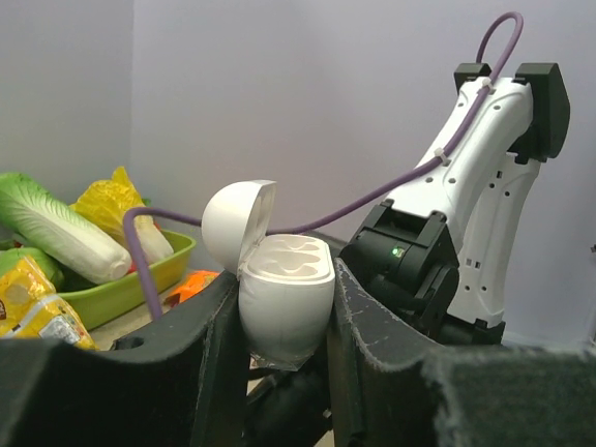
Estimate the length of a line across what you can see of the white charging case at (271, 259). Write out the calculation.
Physical size ≈ 5.3 cm
Opposite edges: (239, 183), (312, 354)
Apparent size = √((312 − 239)² + (354 − 183)²) = 186 px
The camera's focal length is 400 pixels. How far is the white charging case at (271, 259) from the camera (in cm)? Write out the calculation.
Depth = focal length × physical size ÷ apparent size = 400 × 5.3 ÷ 186 = 11.4 cm
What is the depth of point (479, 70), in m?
0.397
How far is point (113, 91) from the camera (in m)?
0.885
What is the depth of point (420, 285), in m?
0.280
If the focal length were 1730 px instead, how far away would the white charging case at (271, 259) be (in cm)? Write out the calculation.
Depth = focal length × physical size ÷ apparent size = 1730 × 5.3 ÷ 186 = 49.3 cm
